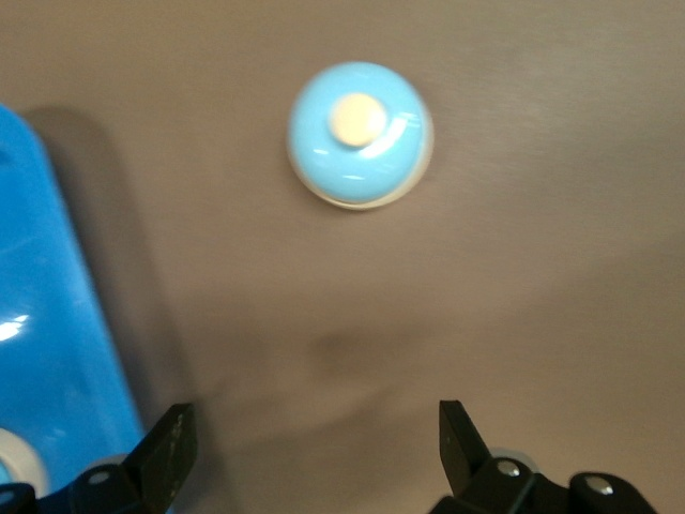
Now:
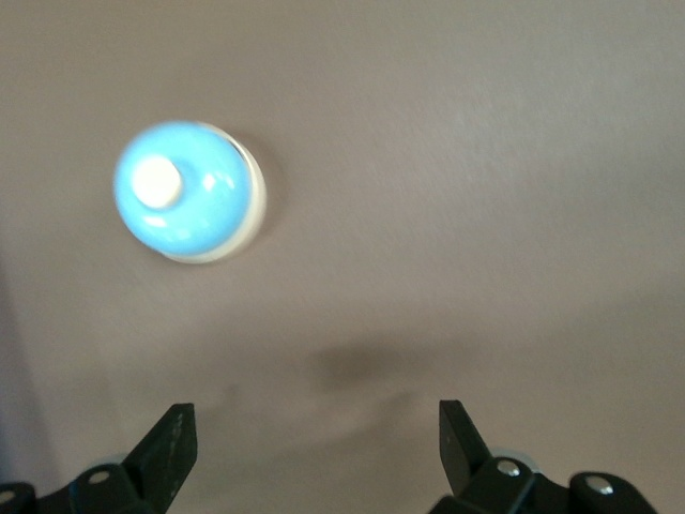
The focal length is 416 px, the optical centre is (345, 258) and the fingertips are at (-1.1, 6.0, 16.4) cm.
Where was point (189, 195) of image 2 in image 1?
[380, 135]
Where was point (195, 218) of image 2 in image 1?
[376, 160]
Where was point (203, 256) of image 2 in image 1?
[368, 202]
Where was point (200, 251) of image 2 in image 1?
[369, 194]
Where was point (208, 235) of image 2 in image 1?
[383, 178]
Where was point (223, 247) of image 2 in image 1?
[389, 194]
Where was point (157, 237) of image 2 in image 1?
[330, 176]
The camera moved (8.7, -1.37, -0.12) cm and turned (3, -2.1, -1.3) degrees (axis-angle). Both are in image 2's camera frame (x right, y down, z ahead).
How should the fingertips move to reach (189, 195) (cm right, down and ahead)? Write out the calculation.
Match in image 1: (380, 135)
Lens distortion: small
With the camera's turn undone = (380, 135) rotated by (-3, 2.1, 1.3) degrees = (397, 159)
Disparity in x = 397 - 189 = 208 px
Pixels from centre = 397 - 345 = 52 px
Depth = (focal length * move right - pixels from centre * move ahead) / disparity = (416 * 8.7 - 52 * (-0.12)) / 208 = (3619.2 - (-6.24)) / 208 = 3625.44 / 208 = 17.4 cm
Right of the camera = (x - centre x) * depth / focal length = (189 - 345) * 17.4 / 416 = -6.5 cm
Down from the camera = (y - centre y) * depth / focal length = (195 - 258) * 17.4 / 416 = -2.6 cm
From the fingertips = (right, down, depth) - fingertips = (-6.5, -2.6, 17.4) - (-1.1, 6.0, 16.4) = (-5.4, -8.6, 1.0) cm
Would the fingertips close on that exact spot? no
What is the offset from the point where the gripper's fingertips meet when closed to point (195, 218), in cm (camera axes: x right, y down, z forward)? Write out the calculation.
Match in image 1: (376, 160)
Lens distortion: small
With the camera's turn undone = (376, 160) rotated by (-3, 2.1, 1.3) degrees = (393, 183)
Disparity in x = 393 - 195 = 198 px
Pixels from centre = 393 - 345 = 48 px
Depth = (focal length * move right - pixels from centre * move ahead) / disparity = (416 * 8.7 - 48 * (-0.12)) / 198 = (3619.2 - (-5.76)) / 198 = 3624.96 / 198 = 18.3 cm
Right of the camera = (x - centre x) * depth / focal length = (195 - 345) * 18.3 / 416 = -6.6 cm
Down from the camera = (y - centre y) * depth / focal length = (218 - 258) * 18.3 / 416 = -1.8 cm
From the fingertips = (right, down, depth) - fingertips = (-6.6, -1.8, 18.3) - (-1.1, 6.0, 16.4) = (-5.5, -7.8, 1.9) cm
Would the fingertips close on that exact spot? no
